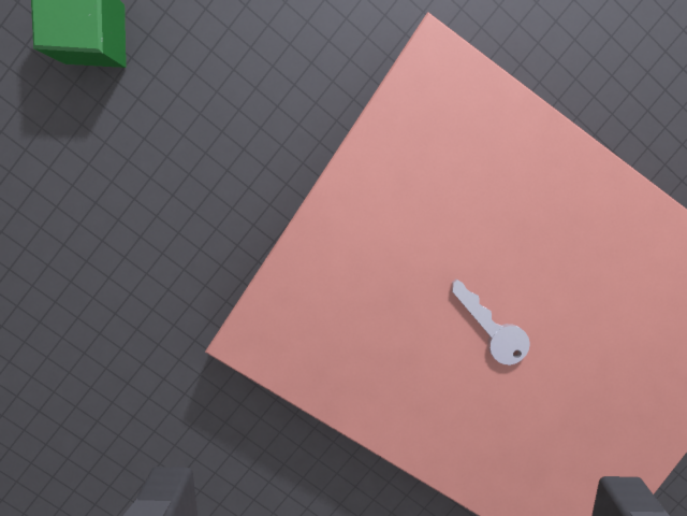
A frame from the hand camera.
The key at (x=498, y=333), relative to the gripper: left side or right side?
right
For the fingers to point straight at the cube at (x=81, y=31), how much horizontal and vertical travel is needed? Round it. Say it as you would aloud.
left: five inches, up: five inches
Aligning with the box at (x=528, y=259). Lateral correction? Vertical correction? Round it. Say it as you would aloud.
right: three inches, up: one inch
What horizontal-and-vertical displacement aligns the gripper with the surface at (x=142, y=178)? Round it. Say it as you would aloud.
left: four inches, up: two inches
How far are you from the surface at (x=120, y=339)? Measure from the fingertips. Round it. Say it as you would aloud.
seven inches
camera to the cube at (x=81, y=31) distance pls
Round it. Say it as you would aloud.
eight inches
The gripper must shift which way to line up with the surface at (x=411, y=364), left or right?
right
